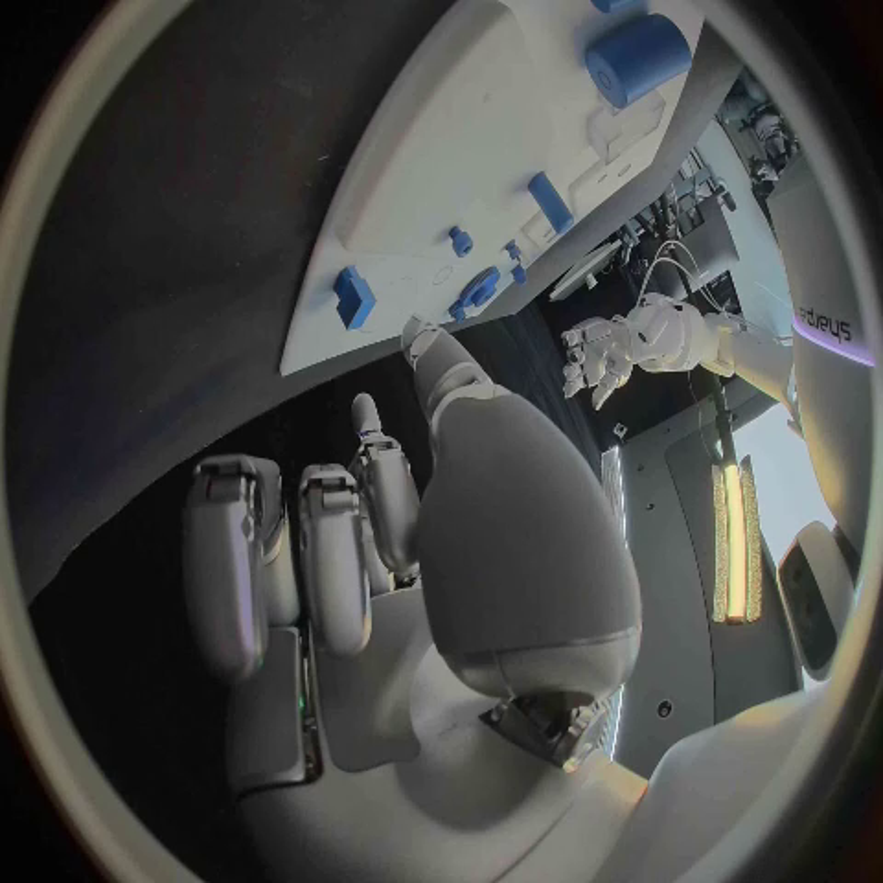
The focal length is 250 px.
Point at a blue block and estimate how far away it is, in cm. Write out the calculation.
Position in the image: (357, 298)
Endpoints: (340, 272), (363, 318)
Apparent span = √((363 − 340)² + (318 − 272)²) = 51 px
Real span ≈ 2.9 cm
Depth = focal length × real span / apparent span = 250 × 2.9 / 51 = 14.2 cm
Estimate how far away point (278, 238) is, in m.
0.091
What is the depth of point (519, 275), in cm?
33.1
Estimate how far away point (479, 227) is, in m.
0.167
